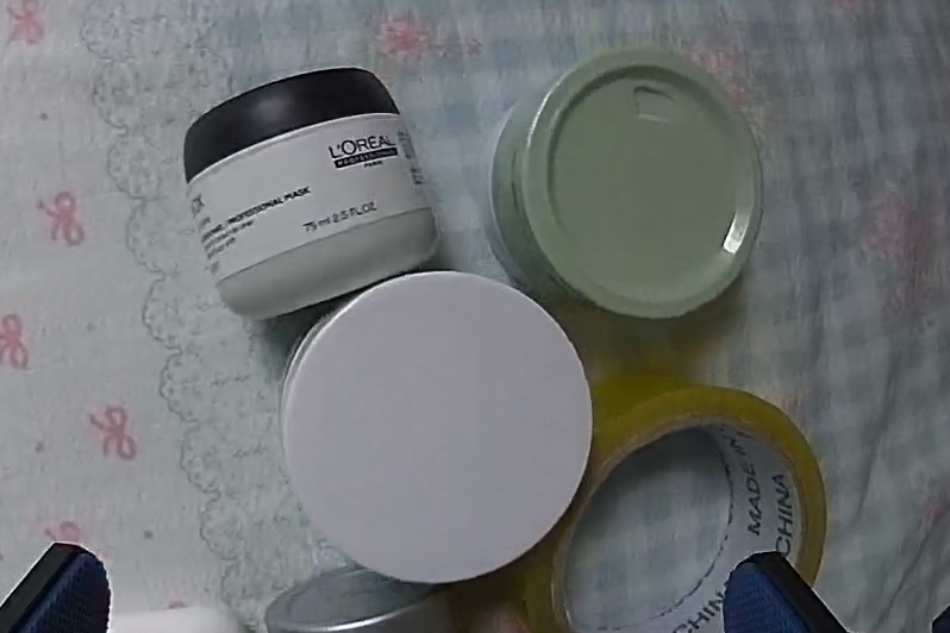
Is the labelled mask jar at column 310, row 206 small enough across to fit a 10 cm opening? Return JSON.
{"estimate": true}
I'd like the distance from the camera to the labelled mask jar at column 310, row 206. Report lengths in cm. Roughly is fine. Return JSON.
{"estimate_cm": 15}
